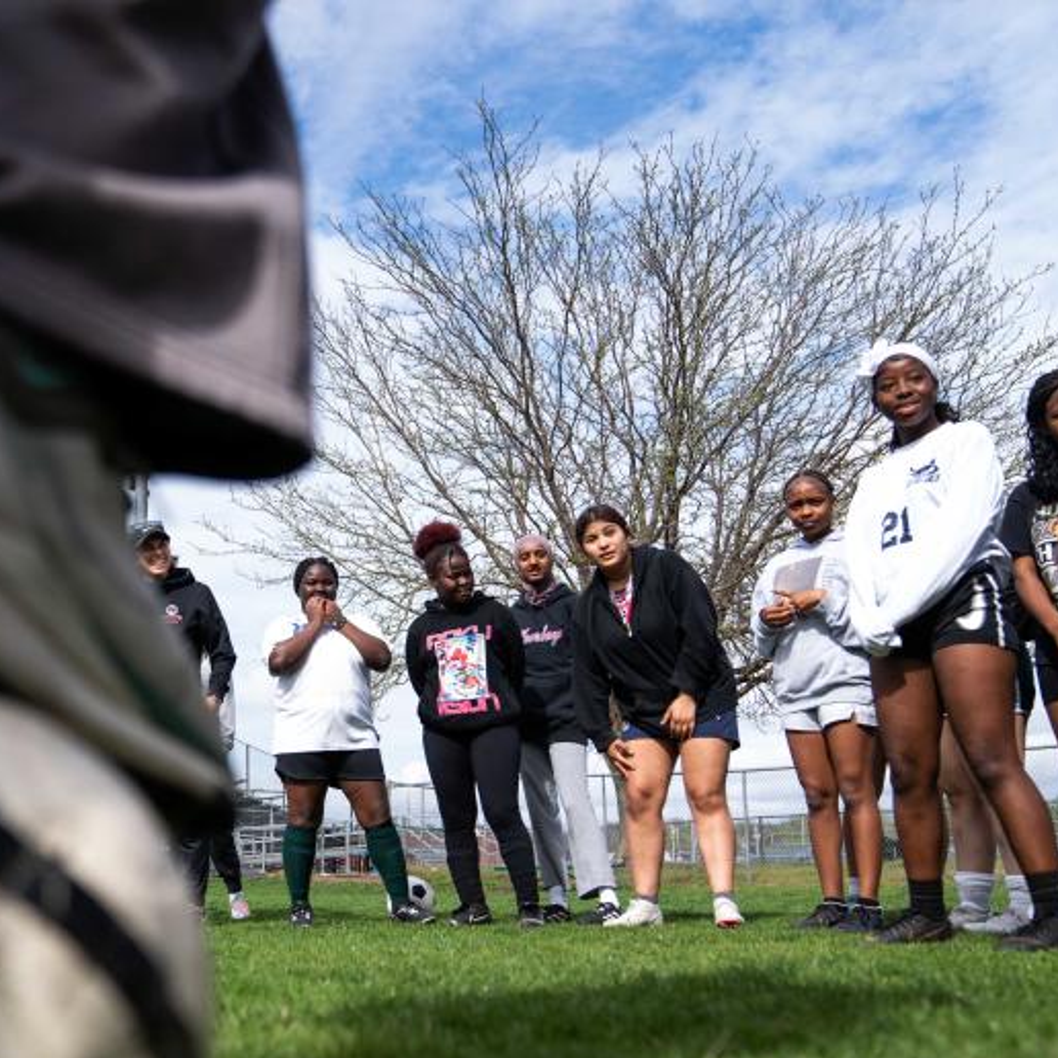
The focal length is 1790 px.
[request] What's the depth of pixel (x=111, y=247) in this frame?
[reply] Estimated at 2160 mm.
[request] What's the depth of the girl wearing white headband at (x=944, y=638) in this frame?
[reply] Estimated at 4770 mm.
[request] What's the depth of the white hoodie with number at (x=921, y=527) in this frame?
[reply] Estimated at 4908 mm.
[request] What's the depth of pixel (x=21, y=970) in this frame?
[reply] Estimated at 1958 mm.
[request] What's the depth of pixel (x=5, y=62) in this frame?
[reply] Estimated at 2170 mm.
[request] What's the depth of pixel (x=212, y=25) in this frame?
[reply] Estimated at 2272 mm.
